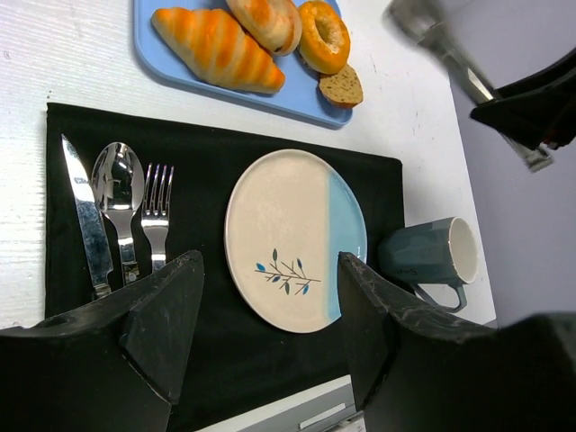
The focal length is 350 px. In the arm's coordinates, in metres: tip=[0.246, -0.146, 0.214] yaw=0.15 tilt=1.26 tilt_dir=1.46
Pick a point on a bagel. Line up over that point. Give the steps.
Bagel: pixel (325, 42)
Where the gripper would land: (134, 288)
Gap right in the image: about 0.199 m
Gap up in the image: about 0.334 m
Image right, in the arm's axes = (cos(yaw), sin(yaw)) = (cos(0.15), sin(0.15)) = (0.989, 0.149)
Image up, in the arm's axes = (-sin(yaw), cos(yaw)) = (-0.149, 0.989)
Move = gap right * image right + gap up * image up = 0.199 * (0.989, 0.149) + 0.334 * (-0.149, 0.989) = (0.147, 0.360) m
New position = tip + move = (0.246, -0.146) + (0.147, 0.360) = (0.393, 0.214) m
Length of the move = sqrt(0.147^2 + 0.360^2) = 0.389 m
Lined up to begin with (within 0.02 m)? 0.389 >= 0.02, so no
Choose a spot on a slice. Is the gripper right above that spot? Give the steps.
Slice: pixel (340, 87)
Where the gripper would land: (134, 288)
Gap right in the image: about 0.238 m
Gap up in the image: about 0.287 m
Image right, in the arm's axes = (cos(yaw), sin(yaw)) = (cos(0.15), sin(0.15)) = (0.989, 0.149)
Image up, in the arm's axes = (-sin(yaw), cos(yaw)) = (-0.149, 0.989)
Move = gap right * image right + gap up * image up = 0.238 * (0.989, 0.149) + 0.287 * (-0.149, 0.989) = (0.193, 0.319) m
New position = tip + move = (0.246, -0.146) + (0.193, 0.319) = (0.439, 0.173) m
Length of the move = sqrt(0.193^2 + 0.319^2) = 0.373 m
Lined up (within 0.02 m)? 0.373 >= 0.02, so no
